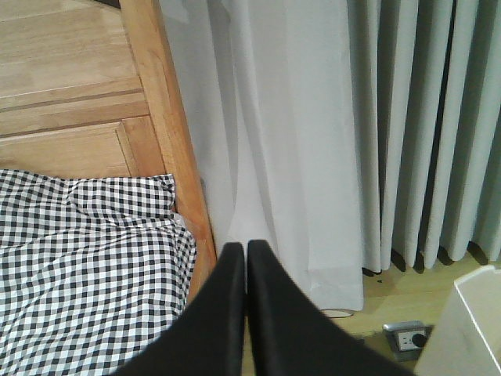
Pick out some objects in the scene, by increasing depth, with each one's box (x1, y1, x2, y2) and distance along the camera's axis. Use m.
black white checkered bedsheet: [0, 170, 196, 375]; 0.728 m
wooden bed: [0, 0, 215, 298]; 0.820 m
white curtain: [160, 0, 501, 309]; 0.957 m
gray metal device: [383, 320, 432, 362]; 1.096 m

